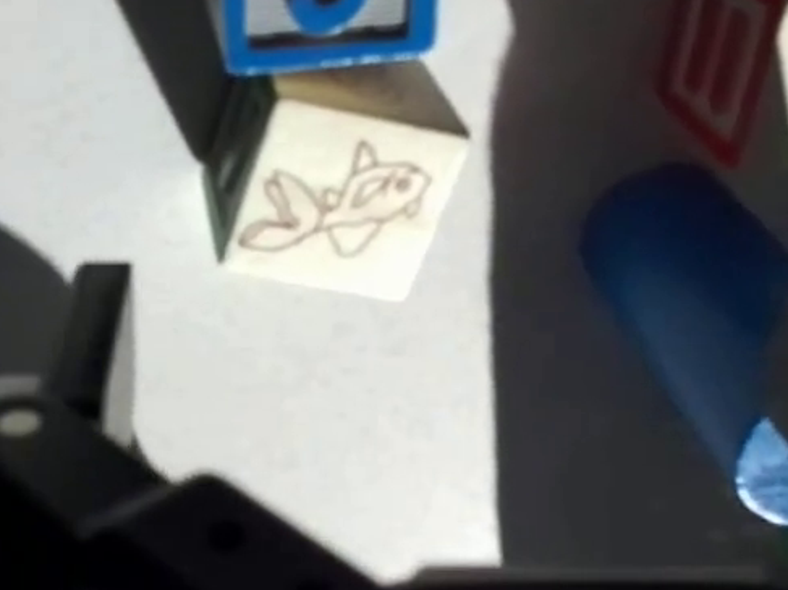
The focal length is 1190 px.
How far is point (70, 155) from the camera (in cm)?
19.8
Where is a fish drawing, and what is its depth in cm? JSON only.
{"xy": [351, 210], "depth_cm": 17.4}
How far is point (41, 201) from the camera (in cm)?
20.1
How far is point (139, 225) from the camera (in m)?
0.206
